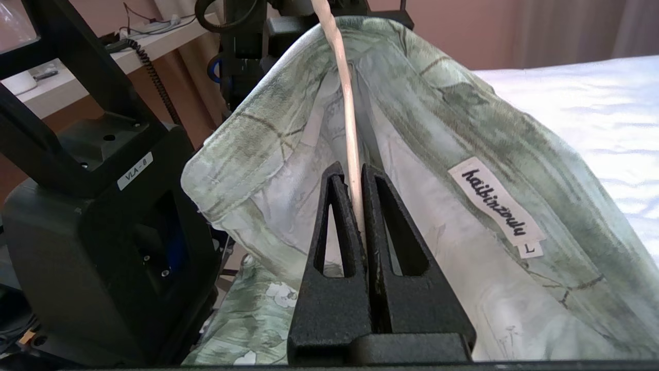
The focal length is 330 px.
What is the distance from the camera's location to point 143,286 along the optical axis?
33.3 centimetres

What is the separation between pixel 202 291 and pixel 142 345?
0.124 metres

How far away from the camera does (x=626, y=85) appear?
576 mm

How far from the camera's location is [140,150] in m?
0.276

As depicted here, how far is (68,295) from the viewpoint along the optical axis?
0.957 feet

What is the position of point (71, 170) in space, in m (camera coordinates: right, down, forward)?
(-0.182, -0.012, 0.231)

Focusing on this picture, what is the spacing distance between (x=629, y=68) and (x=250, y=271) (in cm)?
77.1

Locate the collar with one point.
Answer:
(452,119)

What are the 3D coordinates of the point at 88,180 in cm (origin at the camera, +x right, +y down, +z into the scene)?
(-17.5, -0.6, 23.8)

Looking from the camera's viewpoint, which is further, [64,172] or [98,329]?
[98,329]

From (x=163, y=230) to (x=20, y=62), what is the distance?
0.679 feet

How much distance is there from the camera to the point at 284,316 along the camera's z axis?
0.358 m

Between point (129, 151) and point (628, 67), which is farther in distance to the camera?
point (628, 67)

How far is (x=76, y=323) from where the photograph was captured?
0.328 m

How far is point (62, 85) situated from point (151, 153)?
81.3 cm

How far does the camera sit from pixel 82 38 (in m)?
0.259

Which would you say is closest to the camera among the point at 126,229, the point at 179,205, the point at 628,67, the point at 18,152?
the point at 18,152

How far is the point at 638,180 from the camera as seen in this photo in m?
0.401
